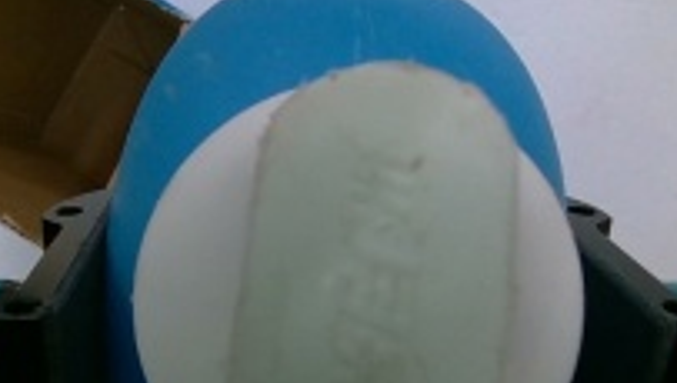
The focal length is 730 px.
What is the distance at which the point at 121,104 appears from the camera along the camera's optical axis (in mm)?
423

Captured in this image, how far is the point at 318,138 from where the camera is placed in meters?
0.06

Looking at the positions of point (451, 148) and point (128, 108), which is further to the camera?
point (128, 108)

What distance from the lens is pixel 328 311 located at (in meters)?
0.06

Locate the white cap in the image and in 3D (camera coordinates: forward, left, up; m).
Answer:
[358, 291], at (0.062, -0.002, -0.009)

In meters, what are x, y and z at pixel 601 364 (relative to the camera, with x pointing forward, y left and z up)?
(0.090, -0.031, -0.021)

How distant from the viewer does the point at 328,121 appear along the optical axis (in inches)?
2.43

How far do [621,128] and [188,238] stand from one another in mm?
391

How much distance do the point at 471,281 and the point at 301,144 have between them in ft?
0.06

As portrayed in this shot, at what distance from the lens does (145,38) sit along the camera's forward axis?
1.384 ft

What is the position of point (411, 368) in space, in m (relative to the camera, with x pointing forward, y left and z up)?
(0.063, -0.006, -0.015)

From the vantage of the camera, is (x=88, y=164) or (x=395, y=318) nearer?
(x=395, y=318)

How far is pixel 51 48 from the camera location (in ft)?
1.25

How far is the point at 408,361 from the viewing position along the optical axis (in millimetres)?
63

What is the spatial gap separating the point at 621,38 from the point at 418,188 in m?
0.39

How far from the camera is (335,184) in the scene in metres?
0.06
